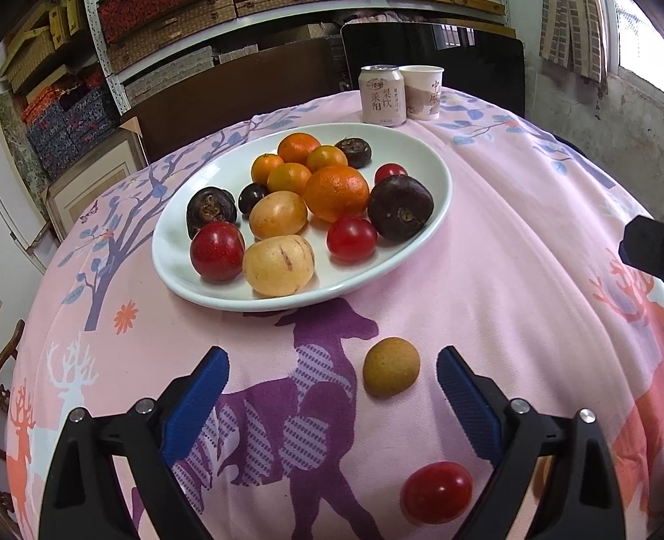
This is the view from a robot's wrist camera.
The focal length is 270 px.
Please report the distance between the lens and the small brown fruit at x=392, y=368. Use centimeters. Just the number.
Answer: 11.5
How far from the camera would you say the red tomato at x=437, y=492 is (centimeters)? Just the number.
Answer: 7.2
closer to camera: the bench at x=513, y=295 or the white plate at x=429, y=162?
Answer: bench
